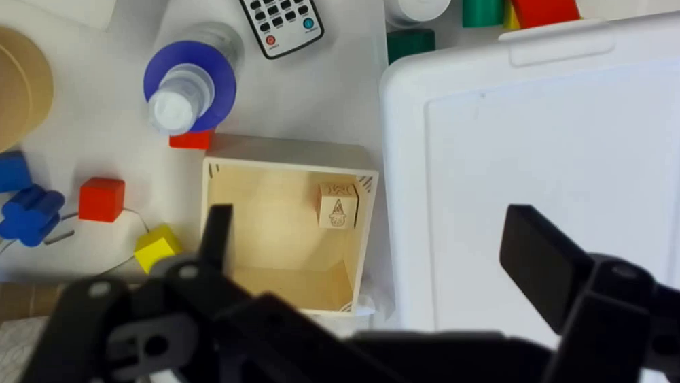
Verify: width of the red cube @ x=102, y=199 > 6 centimetres?
no
Quick one: depth of the yellow cube @ x=156, y=247? Tell me briefly.
About 42.4 centimetres from the camera.
Checking: how far is the blue flower-shaped block @ x=32, y=215 from the yellow cube @ x=156, y=247? Tell me briefly.
That's roughly 10.1 centimetres.
